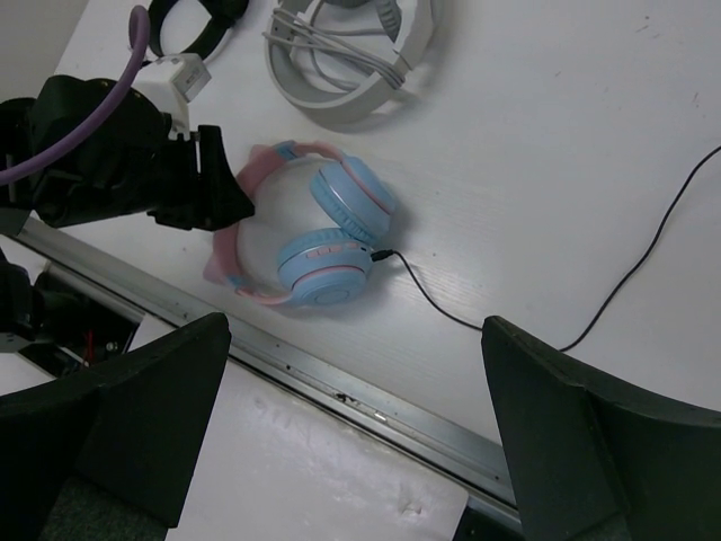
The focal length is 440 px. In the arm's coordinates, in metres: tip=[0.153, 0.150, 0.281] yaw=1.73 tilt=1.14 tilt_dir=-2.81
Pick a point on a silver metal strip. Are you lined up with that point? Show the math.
Silver metal strip: pixel (448, 448)
Going straight down, the gripper lands at: (473, 354)
Error right in the image ≈ -0.026 m
Error up in the image ≈ -0.080 m
Image right, in the arm's axes = (cos(yaw), sin(yaw)) = (cos(1.73), sin(1.73)) = (-0.159, 0.987)
Image up, in the arm's axes = (-sin(yaw), cos(yaw)) = (-0.987, -0.159)
Move = error right × image right + error up × image up = -0.026 × (-0.159, 0.987) + (-0.080) × (-0.987, -0.159) = (0.083, -0.013) m
New position = tip + move = (0.153, 0.150) + (0.083, -0.013) = (0.236, 0.137) m
Distance to move = √(0.083² + (-0.013)²) = 0.084 m
Lined up (within 0.02 m)? 0.084 ≥ 0.02, so no
